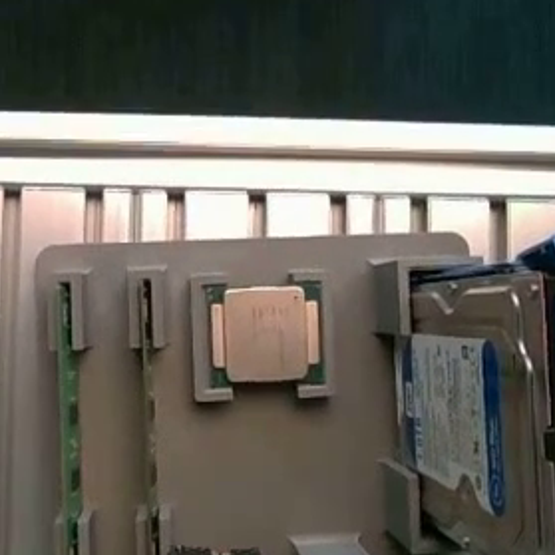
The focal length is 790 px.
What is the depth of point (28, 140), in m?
0.385
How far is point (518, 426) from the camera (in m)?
0.244
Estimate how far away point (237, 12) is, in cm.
127.0
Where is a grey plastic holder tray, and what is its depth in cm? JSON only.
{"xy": [269, 466], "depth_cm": 37.0}
